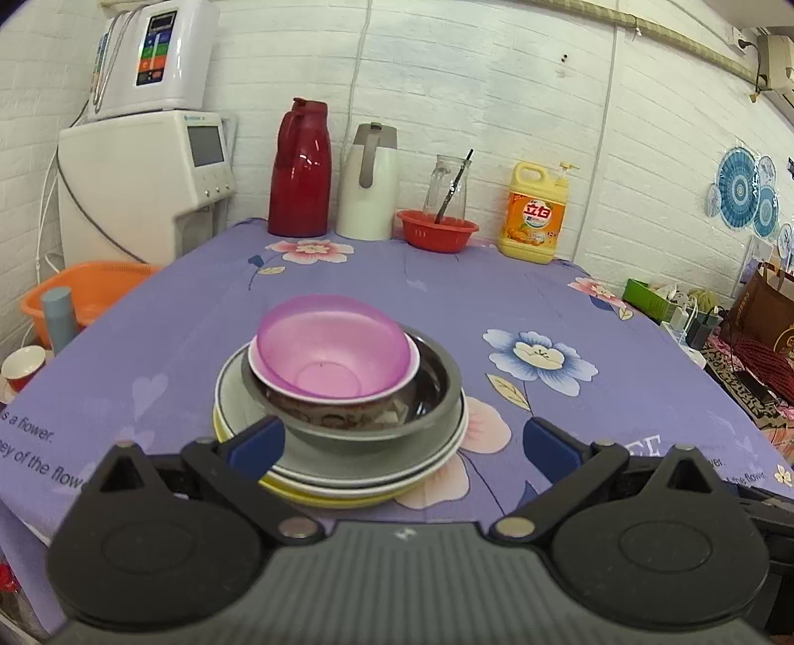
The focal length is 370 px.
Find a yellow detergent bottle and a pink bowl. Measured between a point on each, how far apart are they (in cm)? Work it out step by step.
Yellow detergent bottle: at (539, 198), depth ≈ 79.5 cm
Pink bowl: at (332, 348), depth ≈ 26.7 cm
Gap in the image plane ≈ 48.3 cm
Depth gap = 79.5 - 26.7 = 52.8 cm
Total distance = √(gap in the image plane² + depth gap²) = √(48.3² + 52.8²) = 71.6 cm
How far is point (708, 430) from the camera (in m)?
0.32
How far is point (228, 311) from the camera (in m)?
0.40
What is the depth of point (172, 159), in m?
0.58
